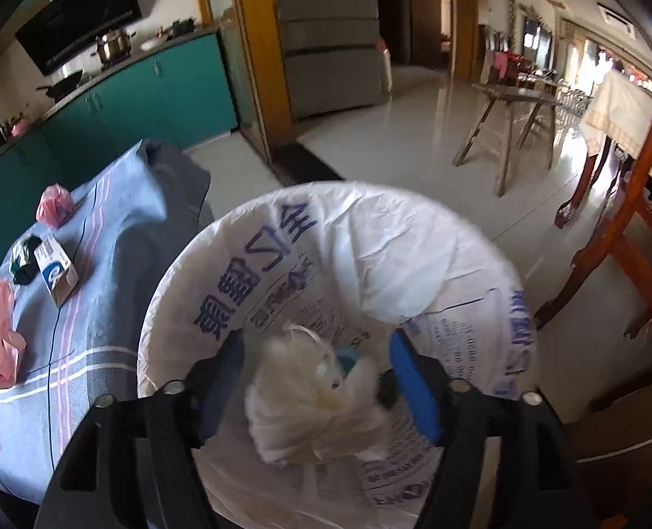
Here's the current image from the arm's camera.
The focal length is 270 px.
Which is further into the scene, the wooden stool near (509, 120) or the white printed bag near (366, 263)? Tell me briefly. Probably the wooden stool.
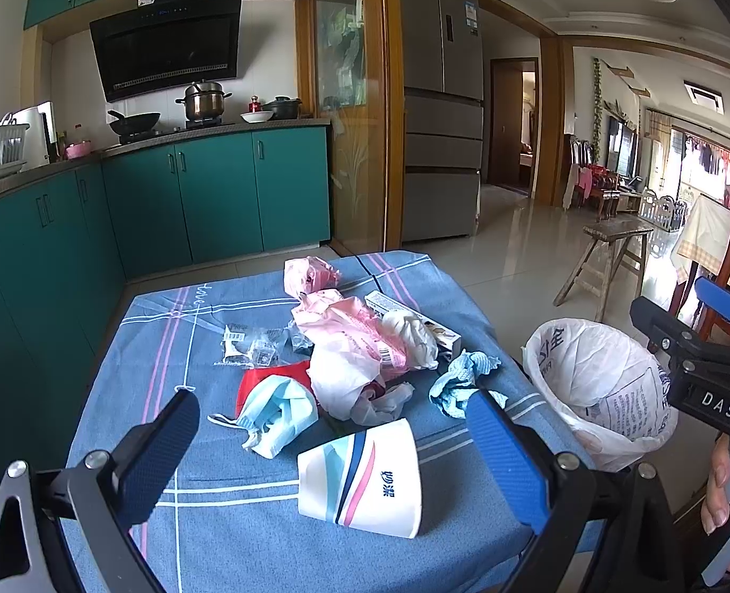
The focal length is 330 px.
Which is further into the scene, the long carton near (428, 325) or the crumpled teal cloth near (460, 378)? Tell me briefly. Probably the long carton.
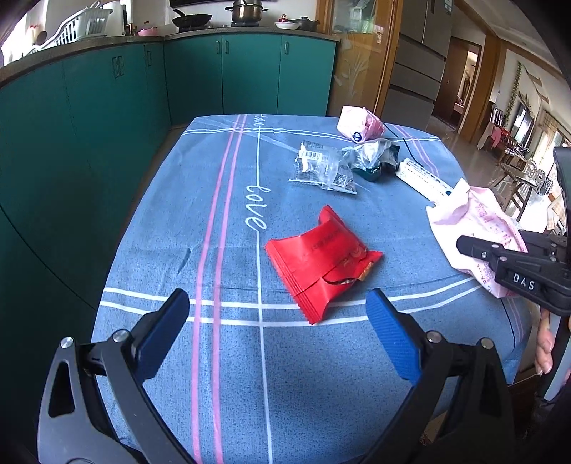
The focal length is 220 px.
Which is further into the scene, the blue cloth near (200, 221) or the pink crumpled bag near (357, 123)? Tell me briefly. Probably the pink crumpled bag.
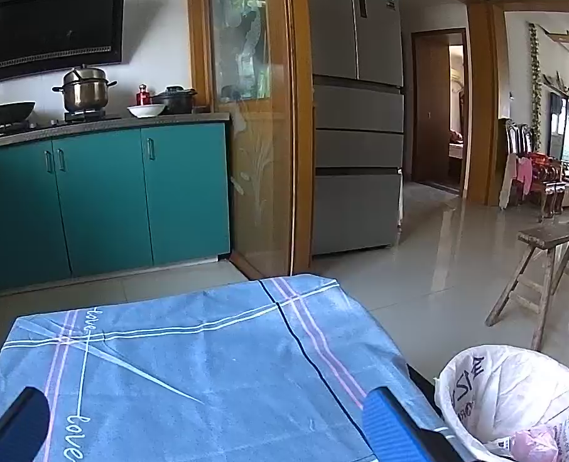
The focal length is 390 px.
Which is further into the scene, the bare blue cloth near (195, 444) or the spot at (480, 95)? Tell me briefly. Probably the spot at (480, 95).
